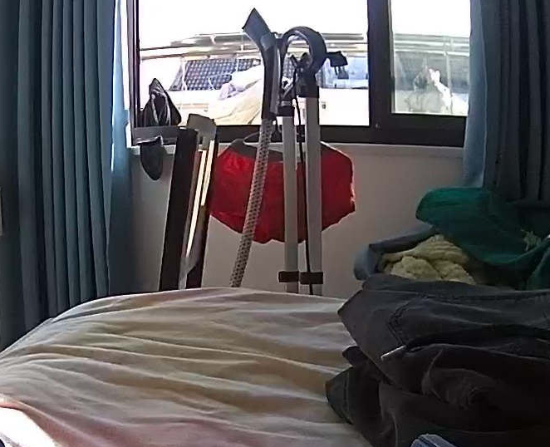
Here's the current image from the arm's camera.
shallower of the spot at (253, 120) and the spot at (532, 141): The spot at (532, 141).
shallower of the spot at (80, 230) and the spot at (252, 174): The spot at (252, 174).
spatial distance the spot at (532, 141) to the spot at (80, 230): 5 ft.
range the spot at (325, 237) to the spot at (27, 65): 4 ft.
